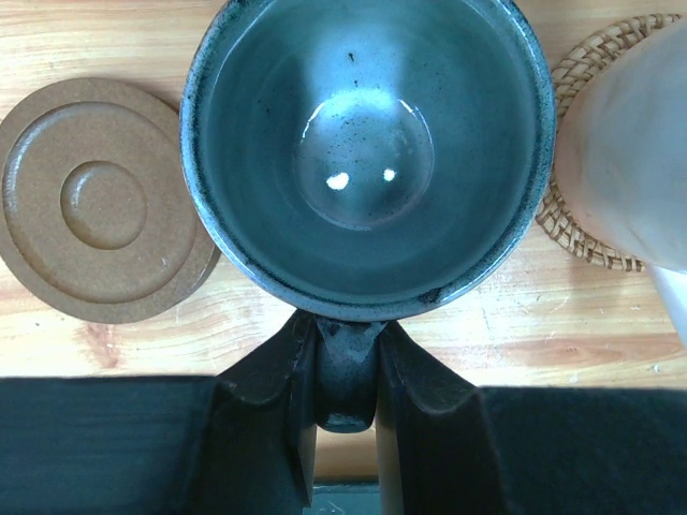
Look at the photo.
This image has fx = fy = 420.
<question>the depth at the point at x=193, y=311 in cm?</question>
<answer>20.6</answer>
<question>What is the depth value of the point at x=604, y=340 in cm?</question>
<answer>20.0</answer>
<question>Compute the depth of the point at x=484, y=392 in camera coordinates. (in cm)</question>
<answer>3.5</answer>
<question>Tell me the distance from the viewpoint to the point at x=274, y=63. (in cm)</question>
<answer>10.3</answer>
<question>Distance of the point at x=10, y=303 from the lens in cm?</question>
<answer>20.9</answer>
<question>Please give distance of the point at x=10, y=303 from the point at x=604, y=340. (in cm)</question>
<answer>29.5</answer>
<question>What distance separates the point at x=377, y=482 from the camera in cm?</question>
<answer>20.5</answer>
<question>Please tell me the depth of the point at x=661, y=313 as seen from the camera. (in cm)</question>
<answer>19.7</answer>
